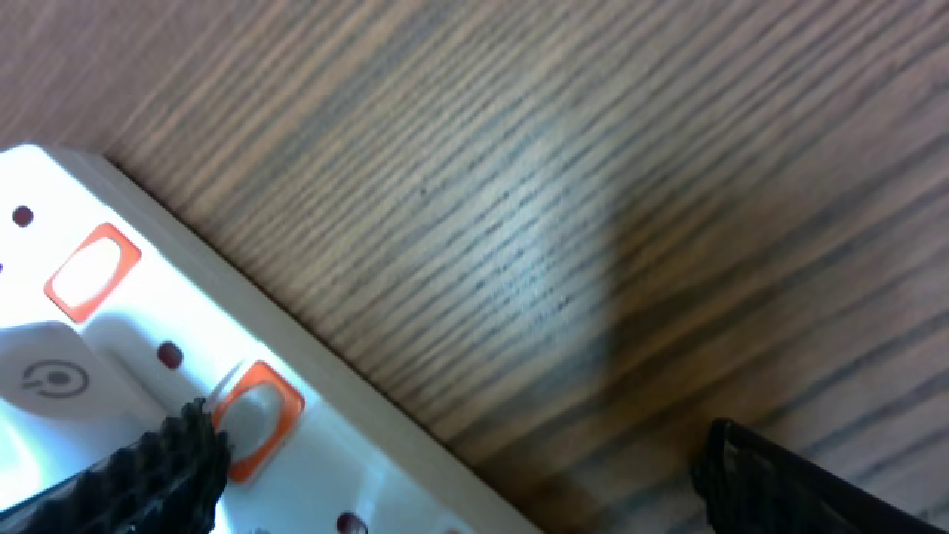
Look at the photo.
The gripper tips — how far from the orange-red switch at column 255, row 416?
0.045 m
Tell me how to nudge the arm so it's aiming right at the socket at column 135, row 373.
left by 0.075 m, then up by 0.005 m
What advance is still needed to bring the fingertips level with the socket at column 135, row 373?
0.015 m
